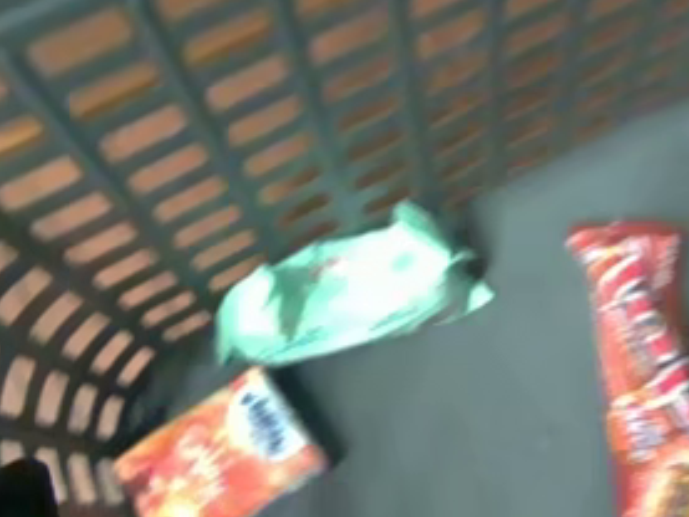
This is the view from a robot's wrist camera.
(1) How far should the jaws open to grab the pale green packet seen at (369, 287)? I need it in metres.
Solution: 0.047 m
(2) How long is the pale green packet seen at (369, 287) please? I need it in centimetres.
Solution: 11.0 cm
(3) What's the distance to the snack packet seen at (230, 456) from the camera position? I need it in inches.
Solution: 13.4 in
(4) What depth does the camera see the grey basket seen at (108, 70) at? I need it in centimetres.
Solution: 22.8 cm
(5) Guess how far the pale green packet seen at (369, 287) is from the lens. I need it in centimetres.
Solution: 35.0 cm
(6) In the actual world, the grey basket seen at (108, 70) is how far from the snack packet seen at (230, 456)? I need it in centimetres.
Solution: 18.1 cm
